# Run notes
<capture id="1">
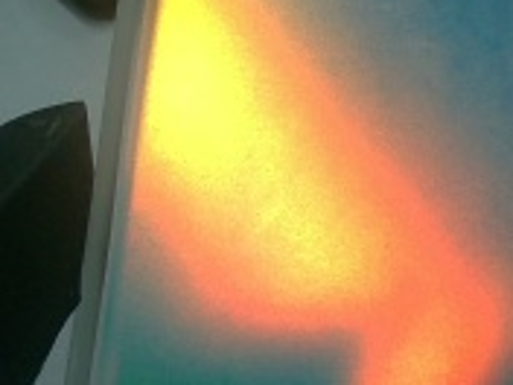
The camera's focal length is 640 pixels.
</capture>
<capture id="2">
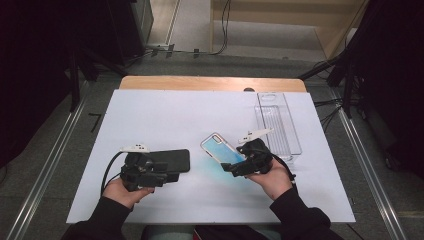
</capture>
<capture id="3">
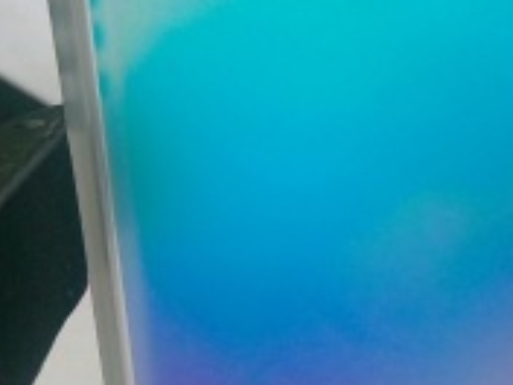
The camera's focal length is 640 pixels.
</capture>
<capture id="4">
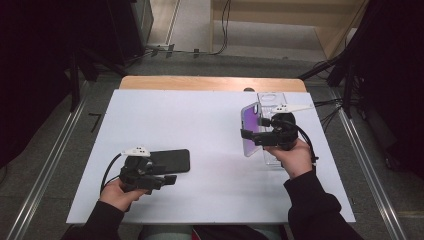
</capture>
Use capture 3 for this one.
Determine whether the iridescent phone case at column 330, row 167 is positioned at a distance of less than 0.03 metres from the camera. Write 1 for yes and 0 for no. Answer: 0
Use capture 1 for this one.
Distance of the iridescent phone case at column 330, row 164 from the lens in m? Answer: Roughly 0.087 metres
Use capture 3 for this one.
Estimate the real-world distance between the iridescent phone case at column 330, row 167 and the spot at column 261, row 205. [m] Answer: Roughly 0.010 metres
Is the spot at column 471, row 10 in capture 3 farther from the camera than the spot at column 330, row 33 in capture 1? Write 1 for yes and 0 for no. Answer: 0
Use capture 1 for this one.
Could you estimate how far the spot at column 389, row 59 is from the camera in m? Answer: Roughly 0.089 metres
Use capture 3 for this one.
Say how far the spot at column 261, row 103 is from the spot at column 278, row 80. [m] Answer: Roughly 0.003 metres
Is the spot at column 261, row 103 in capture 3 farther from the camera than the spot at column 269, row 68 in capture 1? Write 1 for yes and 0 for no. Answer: 0
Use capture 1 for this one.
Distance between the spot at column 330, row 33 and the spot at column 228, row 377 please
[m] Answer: Roughly 0.049 metres
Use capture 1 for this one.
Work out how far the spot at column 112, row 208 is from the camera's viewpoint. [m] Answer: Roughly 0.089 metres
